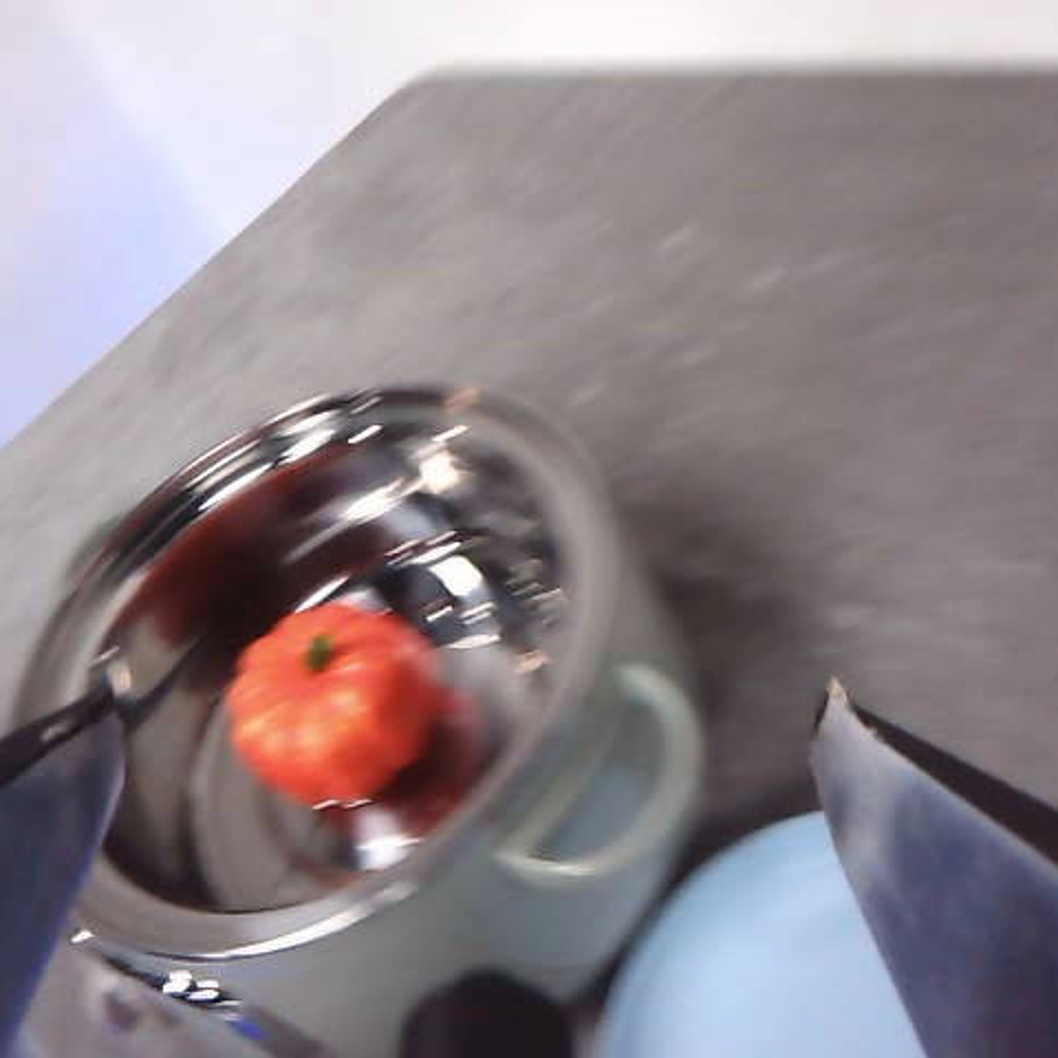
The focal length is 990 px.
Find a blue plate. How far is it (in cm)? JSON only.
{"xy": [765, 948], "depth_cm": 5.6}
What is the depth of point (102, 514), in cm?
69.0
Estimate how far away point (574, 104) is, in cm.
80.9
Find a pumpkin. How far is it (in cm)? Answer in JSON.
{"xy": [333, 702], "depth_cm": 36.0}
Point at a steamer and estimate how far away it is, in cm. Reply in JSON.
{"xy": [411, 422], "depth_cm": 41.4}
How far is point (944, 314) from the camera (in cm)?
50.9
